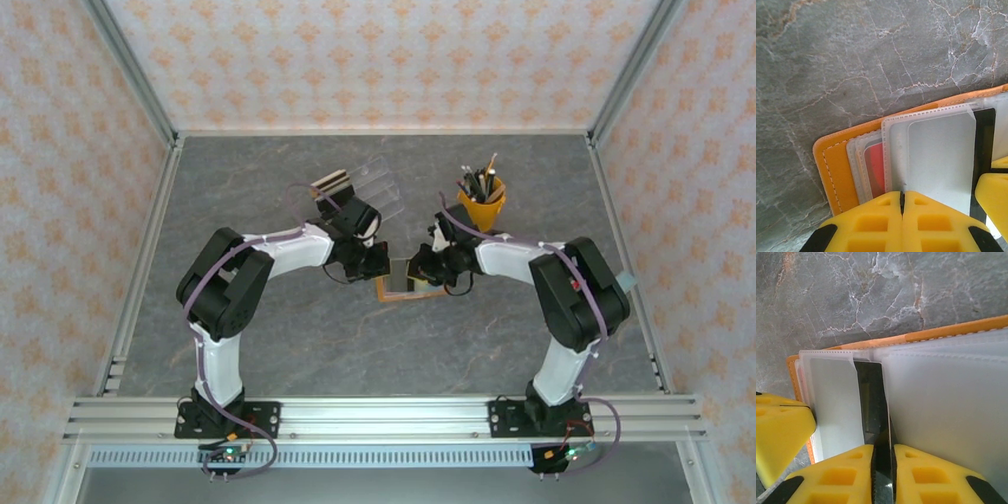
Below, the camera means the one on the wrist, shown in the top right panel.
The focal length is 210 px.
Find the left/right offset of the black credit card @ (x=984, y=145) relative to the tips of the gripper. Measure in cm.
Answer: Right by 4.4 centimetres
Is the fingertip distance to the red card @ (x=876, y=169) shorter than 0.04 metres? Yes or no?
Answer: Yes
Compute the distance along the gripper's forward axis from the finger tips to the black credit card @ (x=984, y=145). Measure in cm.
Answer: 2.7 centimetres
